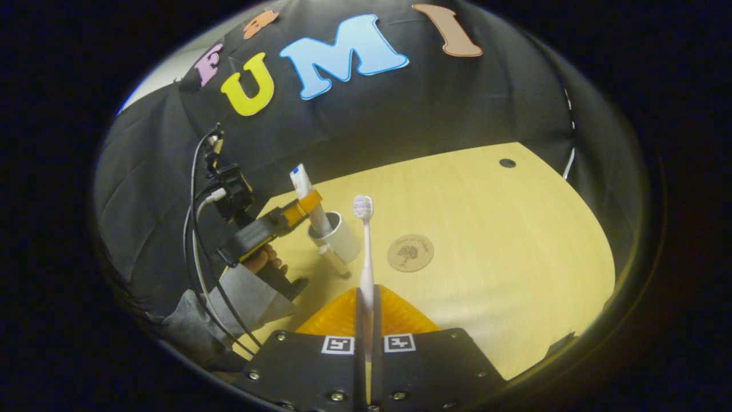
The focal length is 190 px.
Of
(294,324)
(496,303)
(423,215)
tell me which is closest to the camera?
(496,303)

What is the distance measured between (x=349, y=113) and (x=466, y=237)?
0.52m

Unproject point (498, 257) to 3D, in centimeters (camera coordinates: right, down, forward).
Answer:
(23.9, 9.4, 26.0)

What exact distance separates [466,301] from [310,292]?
0.30 metres

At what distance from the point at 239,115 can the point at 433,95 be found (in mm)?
792

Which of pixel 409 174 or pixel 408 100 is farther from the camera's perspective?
pixel 409 174

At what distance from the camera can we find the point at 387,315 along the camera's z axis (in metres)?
0.10

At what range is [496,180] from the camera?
39.9 cm

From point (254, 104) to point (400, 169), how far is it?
0.67 m

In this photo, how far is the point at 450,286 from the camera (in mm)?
261

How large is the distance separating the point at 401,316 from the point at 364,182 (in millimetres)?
571

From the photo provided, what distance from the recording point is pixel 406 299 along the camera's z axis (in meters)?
0.27

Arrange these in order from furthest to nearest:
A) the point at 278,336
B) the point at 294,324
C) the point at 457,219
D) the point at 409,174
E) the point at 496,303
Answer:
the point at 409,174, the point at 457,219, the point at 294,324, the point at 496,303, the point at 278,336

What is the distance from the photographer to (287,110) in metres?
0.53

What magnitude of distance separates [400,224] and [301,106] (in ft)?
1.81

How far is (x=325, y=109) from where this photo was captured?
1.671ft

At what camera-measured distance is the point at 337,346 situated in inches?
2.41

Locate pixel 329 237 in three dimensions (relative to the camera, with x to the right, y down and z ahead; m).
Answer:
(-0.067, 0.053, 0.325)

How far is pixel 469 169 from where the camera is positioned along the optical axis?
18.77 inches

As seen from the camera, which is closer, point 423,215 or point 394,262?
point 394,262

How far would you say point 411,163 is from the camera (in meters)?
0.62

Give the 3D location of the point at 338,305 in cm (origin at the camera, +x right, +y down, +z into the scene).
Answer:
(-1.9, 7.4, 11.0)

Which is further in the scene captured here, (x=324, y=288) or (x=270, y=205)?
(x=270, y=205)
